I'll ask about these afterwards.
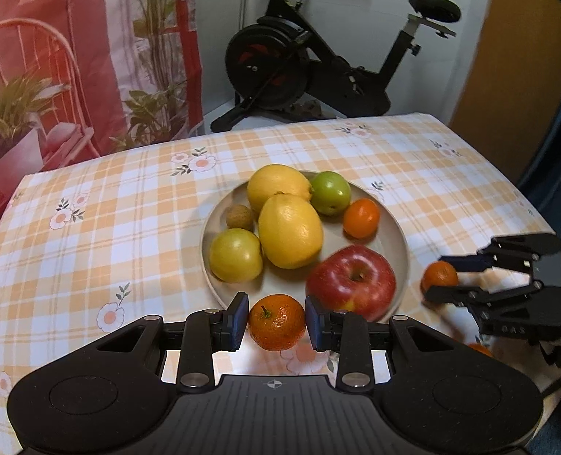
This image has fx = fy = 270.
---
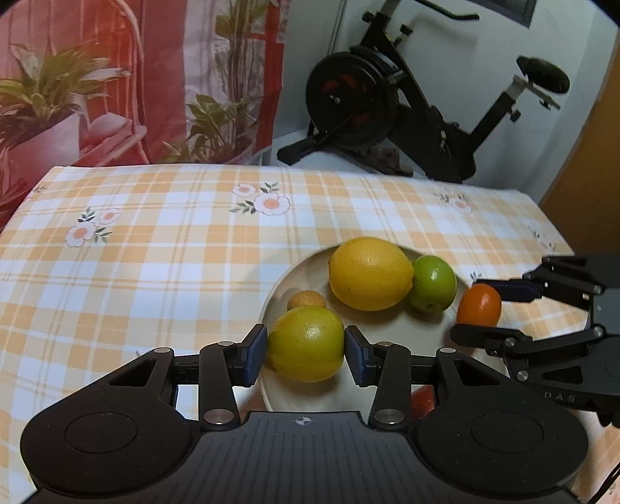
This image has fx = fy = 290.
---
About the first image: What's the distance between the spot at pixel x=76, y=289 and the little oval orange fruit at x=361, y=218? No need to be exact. 30 cm
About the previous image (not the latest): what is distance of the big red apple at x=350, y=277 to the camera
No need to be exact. 19 cm
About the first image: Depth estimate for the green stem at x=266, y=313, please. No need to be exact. 15 cm
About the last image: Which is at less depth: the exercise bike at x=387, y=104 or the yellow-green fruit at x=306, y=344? the yellow-green fruit
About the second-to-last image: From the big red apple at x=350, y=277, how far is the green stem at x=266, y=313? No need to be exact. 7 cm
